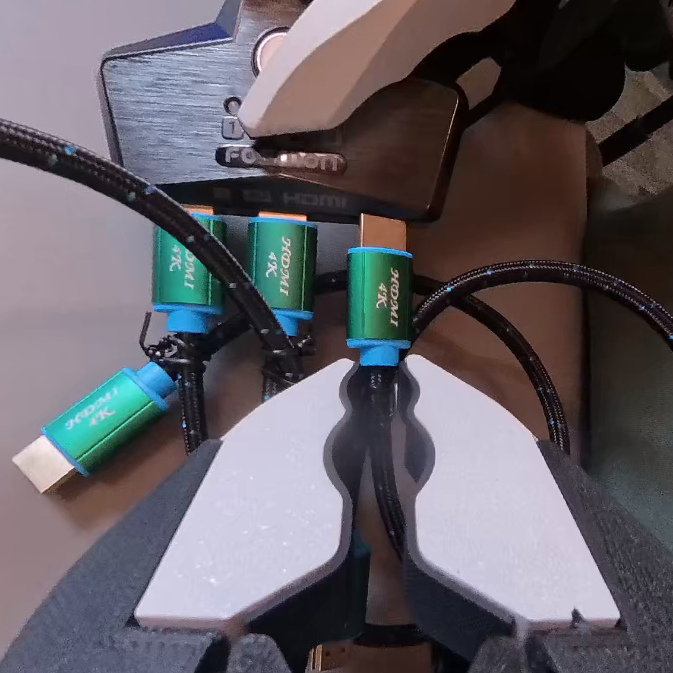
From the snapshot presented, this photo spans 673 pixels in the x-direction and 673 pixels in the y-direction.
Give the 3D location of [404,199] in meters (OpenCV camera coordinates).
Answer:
(0.019, -0.036, 0.133)

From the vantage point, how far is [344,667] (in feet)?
0.484

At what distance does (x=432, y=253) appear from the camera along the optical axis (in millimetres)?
215

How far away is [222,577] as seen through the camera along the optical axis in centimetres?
6.7

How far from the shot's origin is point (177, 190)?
0.135 metres

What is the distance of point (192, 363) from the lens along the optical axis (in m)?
0.133

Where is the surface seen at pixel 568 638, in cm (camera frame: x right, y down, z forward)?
(3.0, 3.9, 5.5)

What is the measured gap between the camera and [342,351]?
0.597ft

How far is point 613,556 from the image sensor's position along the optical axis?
0.213 ft

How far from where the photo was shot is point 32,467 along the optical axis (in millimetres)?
126

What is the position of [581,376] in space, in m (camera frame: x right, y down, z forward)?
(0.129, 0.022, 0.238)

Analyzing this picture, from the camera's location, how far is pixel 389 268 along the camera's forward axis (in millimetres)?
131

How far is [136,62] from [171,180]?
1.21 inches
